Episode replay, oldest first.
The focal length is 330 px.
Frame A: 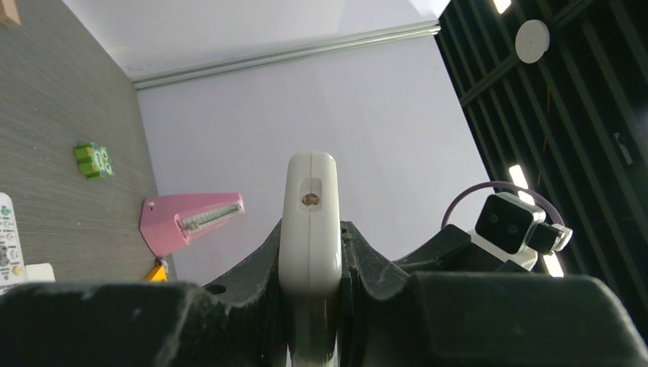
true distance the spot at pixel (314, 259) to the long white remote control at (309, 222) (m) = 0.012
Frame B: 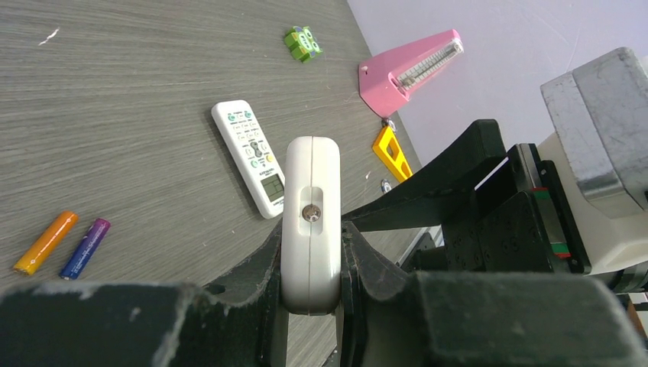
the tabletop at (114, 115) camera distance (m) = 0.272
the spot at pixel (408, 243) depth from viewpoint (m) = 0.618
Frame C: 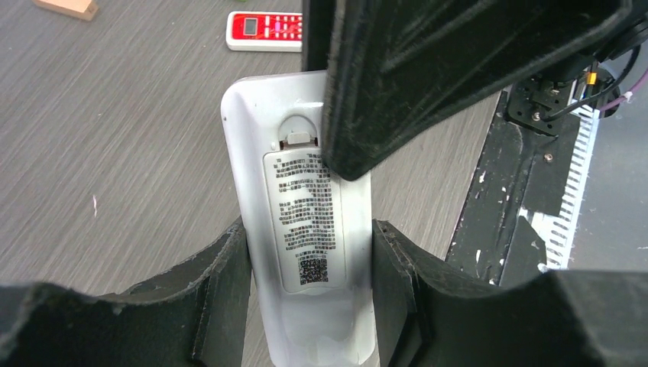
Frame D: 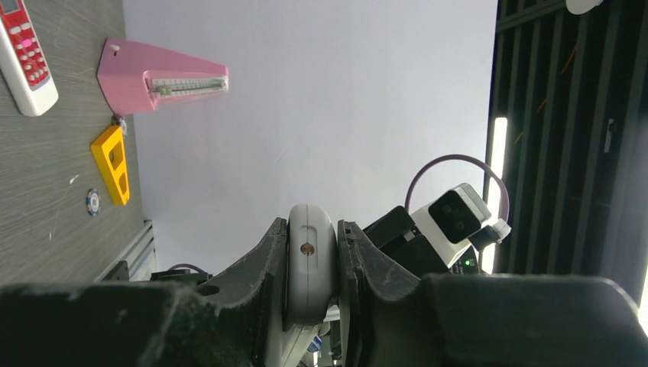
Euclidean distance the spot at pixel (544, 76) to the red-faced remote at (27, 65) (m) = 2.743
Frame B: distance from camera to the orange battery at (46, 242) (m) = 0.203
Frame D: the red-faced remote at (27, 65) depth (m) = 0.320
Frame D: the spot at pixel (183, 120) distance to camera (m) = 0.754
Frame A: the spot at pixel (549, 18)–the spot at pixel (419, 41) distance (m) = 1.283
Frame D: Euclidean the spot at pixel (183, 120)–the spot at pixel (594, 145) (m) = 2.354
